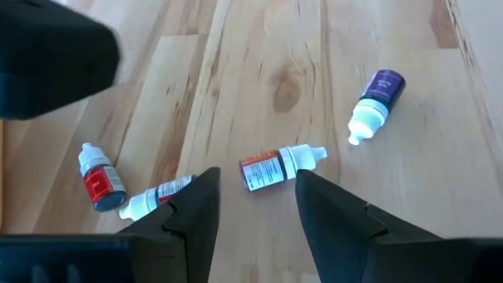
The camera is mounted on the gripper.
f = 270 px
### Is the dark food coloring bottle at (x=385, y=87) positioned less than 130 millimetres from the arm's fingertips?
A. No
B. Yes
B. Yes

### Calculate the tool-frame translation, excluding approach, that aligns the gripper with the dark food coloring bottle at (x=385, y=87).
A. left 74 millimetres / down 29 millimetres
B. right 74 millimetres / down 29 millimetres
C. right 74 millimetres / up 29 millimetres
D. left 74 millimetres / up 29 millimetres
C. right 74 millimetres / up 29 millimetres

